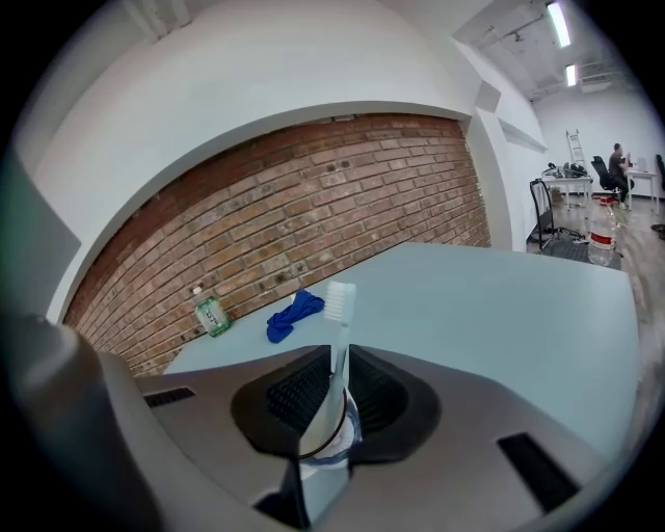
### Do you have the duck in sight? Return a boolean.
false

### quick q: the toothbrush under 0.06 m from the cam? Return a boolean. Not visible? Then just say 'missing'.
false

